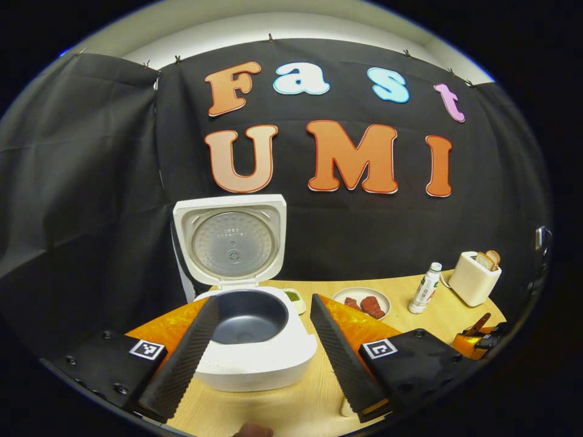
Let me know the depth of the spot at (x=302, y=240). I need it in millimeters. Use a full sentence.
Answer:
The spot at (x=302, y=240) sits 781 mm from the camera.
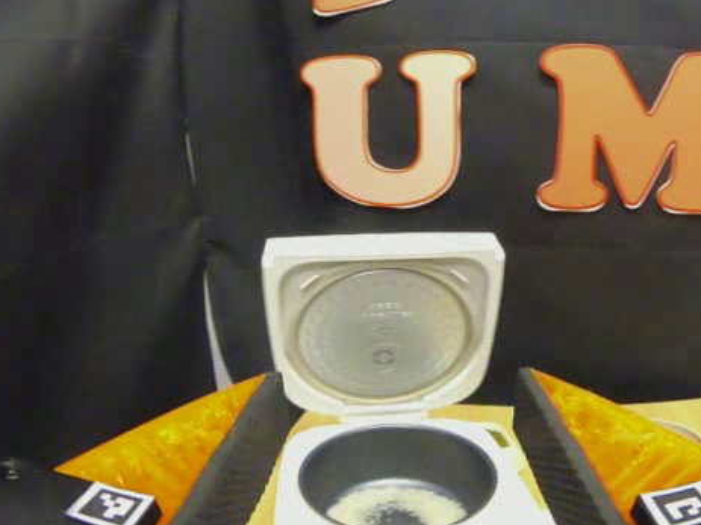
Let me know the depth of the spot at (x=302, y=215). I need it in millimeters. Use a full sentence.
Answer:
The spot at (x=302, y=215) sits 994 mm from the camera.
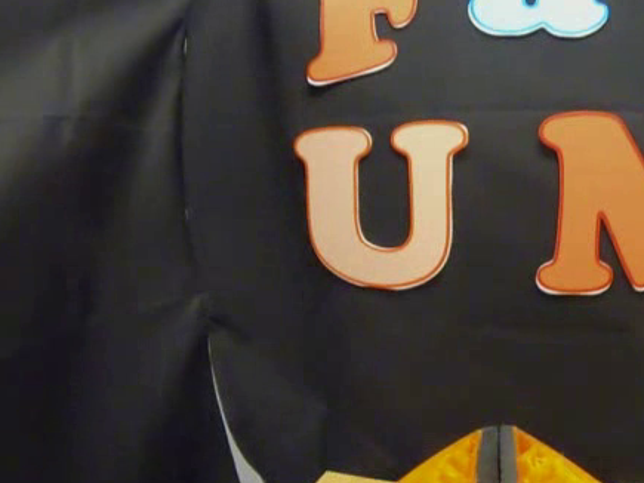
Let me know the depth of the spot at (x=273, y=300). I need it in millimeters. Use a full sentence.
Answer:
The spot at (x=273, y=300) sits 993 mm from the camera.
